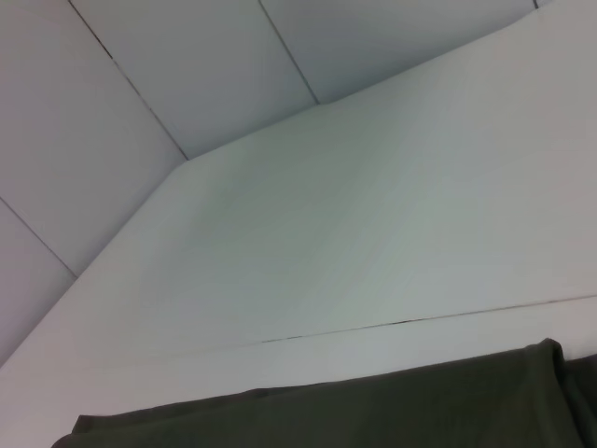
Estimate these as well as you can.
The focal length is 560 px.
Going straight from the table @ (354, 243) to pixel (215, 201) covers 410 mm.
Going straight from pixel (450, 404) to pixel (370, 235) covers 245 mm.
Going straight from pixel (195, 27) to pixel (179, 72) covers 111 mm.
